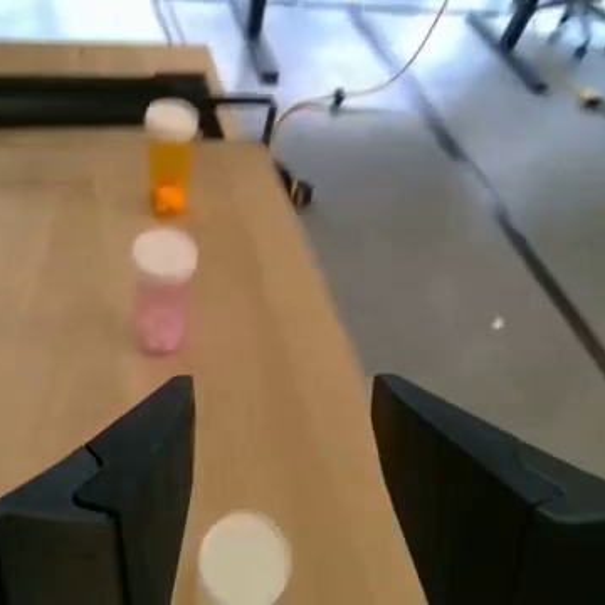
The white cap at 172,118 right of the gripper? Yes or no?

no

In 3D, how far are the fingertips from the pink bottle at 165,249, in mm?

126 millimeters, roughly.

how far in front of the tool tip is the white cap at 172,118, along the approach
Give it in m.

0.197 meters.

